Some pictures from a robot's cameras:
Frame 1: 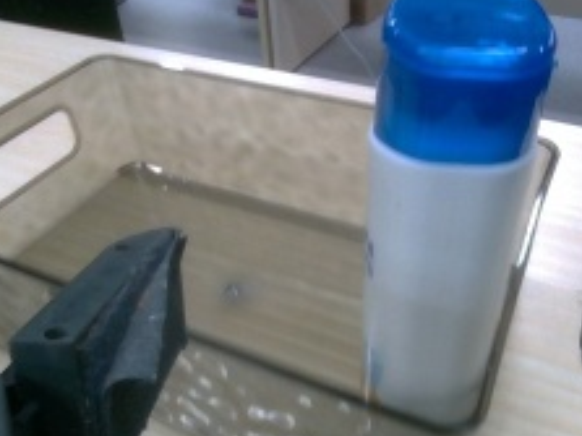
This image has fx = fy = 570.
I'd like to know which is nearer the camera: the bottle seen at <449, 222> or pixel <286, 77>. The bottle seen at <449, 222>.
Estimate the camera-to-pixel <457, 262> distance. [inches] 4.5 in or so.
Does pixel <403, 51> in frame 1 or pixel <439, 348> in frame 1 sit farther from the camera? Pixel <439, 348> in frame 1 is the farther one.
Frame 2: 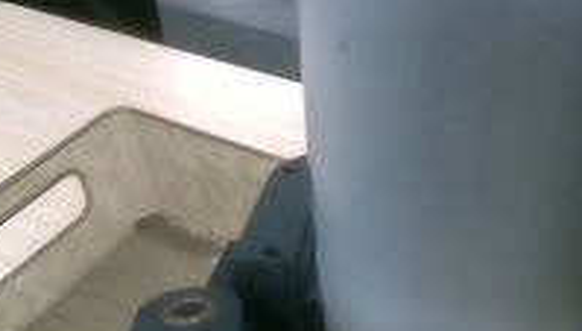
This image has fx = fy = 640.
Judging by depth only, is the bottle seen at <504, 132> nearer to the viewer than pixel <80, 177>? yes
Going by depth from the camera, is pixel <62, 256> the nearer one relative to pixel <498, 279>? no
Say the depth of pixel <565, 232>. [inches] I'd say 2.2 in.
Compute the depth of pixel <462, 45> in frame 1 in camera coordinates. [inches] It's 3.9 in away.
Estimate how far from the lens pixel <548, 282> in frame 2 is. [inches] 2.4 in, roughly.
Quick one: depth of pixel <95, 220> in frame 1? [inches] Looks like 13.5 in.
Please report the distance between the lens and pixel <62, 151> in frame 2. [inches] Pixel <62, 151> in frame 2 sits about 12.7 in away.
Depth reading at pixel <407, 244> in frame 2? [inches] I'd say 2.4 in.
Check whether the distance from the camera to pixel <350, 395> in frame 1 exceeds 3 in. yes
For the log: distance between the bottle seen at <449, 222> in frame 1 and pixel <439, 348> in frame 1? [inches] The distance is about 1.5 in.
